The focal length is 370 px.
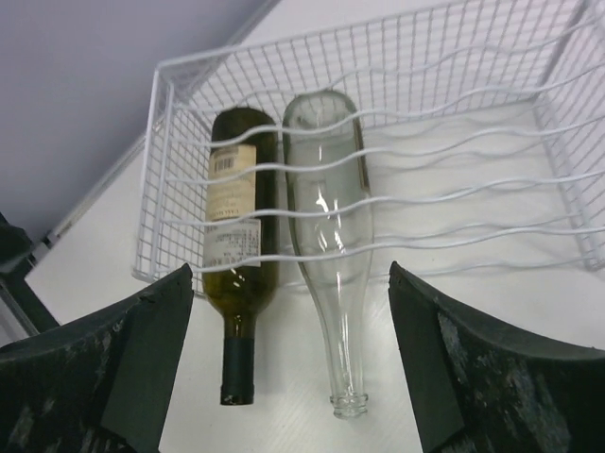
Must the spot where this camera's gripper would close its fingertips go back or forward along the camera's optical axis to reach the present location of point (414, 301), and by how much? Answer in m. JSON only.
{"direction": "back", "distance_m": 0.034}

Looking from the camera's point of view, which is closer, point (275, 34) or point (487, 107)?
point (487, 107)

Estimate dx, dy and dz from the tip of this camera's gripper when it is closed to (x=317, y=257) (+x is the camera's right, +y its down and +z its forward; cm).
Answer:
(1.7, 0.6, 18.6)

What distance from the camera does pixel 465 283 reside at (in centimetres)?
36.0

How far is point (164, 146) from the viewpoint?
0.33m

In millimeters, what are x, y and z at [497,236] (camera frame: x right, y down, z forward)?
(192, 8, 369)

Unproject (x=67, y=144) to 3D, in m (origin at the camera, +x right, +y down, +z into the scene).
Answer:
(-0.315, -0.111, 0.487)

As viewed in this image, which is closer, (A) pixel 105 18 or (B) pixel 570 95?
(B) pixel 570 95

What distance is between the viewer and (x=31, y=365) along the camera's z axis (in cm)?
6.2

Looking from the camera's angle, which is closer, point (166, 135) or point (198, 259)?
point (166, 135)

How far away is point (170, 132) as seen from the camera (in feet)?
1.13

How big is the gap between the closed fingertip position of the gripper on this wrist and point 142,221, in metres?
0.19

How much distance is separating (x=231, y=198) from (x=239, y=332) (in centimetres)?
12.4

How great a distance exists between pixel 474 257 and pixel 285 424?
9.64 inches

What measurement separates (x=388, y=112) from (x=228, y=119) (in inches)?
7.29

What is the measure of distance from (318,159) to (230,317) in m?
0.17

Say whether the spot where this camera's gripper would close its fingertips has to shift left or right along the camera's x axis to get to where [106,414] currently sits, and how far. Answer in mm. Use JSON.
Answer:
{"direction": "left", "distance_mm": 39}

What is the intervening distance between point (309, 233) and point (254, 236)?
0.05m

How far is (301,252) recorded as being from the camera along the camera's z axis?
0.34 metres

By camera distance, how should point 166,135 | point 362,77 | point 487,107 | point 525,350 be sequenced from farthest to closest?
point 362,77
point 487,107
point 166,135
point 525,350

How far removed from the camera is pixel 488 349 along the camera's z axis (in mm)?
72

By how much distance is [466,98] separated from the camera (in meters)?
0.43

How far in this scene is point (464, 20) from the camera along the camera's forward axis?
47.0cm

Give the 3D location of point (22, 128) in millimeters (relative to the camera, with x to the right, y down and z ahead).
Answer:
(-336, -119, 436)

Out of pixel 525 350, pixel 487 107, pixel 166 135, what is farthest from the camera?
pixel 487 107

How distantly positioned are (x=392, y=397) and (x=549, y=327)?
15.5 cm

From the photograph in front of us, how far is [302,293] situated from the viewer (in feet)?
1.28
